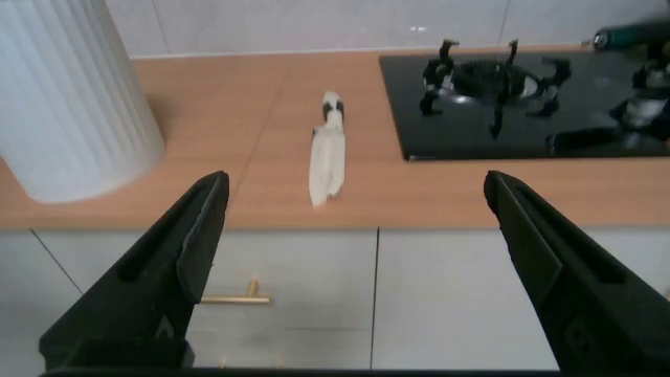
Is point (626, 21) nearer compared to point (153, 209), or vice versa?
point (153, 209)

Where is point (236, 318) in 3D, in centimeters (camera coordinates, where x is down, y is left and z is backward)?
(20.4, 15.1, -52.5)

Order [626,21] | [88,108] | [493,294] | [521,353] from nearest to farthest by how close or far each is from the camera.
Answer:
[88,108] < [493,294] < [521,353] < [626,21]

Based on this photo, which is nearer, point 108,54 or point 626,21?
point 108,54

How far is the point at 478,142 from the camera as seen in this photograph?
1.477ft

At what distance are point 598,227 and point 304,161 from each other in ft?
1.09

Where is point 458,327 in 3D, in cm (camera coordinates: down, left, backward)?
(22.3, -19.7, -54.0)

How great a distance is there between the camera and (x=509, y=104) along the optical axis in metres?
0.53

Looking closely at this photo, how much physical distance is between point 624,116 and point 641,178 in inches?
6.06

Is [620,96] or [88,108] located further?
[620,96]

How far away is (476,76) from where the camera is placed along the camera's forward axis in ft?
1.94

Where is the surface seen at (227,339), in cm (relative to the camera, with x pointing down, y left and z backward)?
(25.8, 17.9, -57.2)

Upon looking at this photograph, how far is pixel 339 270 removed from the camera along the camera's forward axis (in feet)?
1.44

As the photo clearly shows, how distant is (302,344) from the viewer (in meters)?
0.58

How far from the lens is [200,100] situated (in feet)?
1.96

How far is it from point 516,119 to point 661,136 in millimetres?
175

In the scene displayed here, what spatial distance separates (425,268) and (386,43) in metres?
0.59

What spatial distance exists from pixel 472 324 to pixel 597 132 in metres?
0.33

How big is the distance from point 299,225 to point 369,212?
75 mm

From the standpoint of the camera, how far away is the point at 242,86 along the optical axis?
0.64 m

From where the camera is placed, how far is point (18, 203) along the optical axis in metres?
0.39

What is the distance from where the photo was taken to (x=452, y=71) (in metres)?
0.62

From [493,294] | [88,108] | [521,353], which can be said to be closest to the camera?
[88,108]
